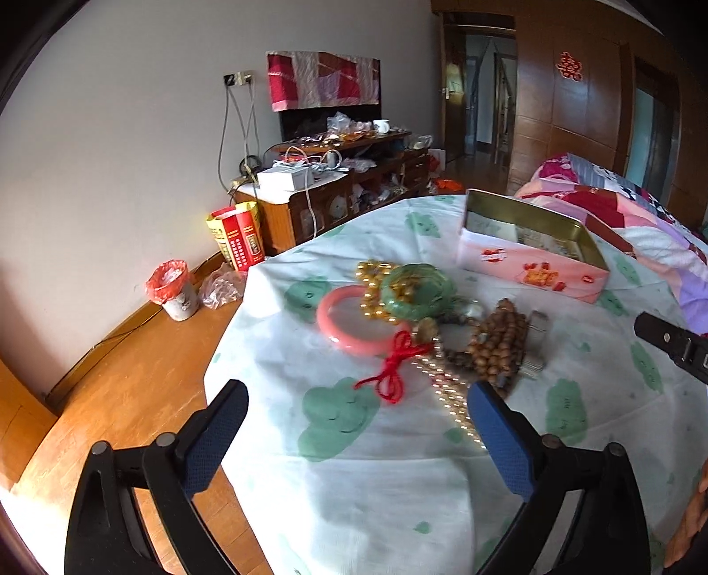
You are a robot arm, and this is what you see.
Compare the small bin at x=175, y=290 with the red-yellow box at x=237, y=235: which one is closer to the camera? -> The small bin
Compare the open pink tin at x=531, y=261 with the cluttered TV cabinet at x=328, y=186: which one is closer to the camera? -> The open pink tin
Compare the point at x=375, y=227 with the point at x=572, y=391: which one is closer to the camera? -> The point at x=572, y=391
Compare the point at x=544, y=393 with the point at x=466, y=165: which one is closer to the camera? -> The point at x=544, y=393
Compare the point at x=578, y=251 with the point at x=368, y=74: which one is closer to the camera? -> The point at x=578, y=251
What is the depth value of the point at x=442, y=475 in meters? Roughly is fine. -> 0.13 m
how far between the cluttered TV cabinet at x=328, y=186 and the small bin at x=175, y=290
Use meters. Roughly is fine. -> 0.84 m
